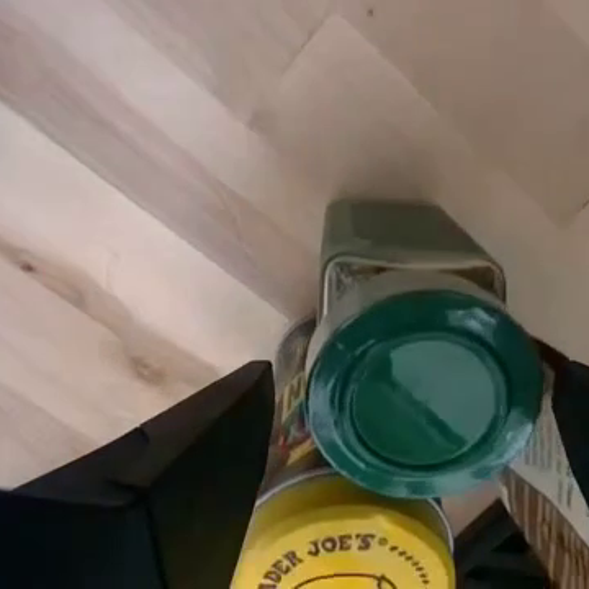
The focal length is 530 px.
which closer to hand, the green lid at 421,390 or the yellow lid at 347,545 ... The green lid
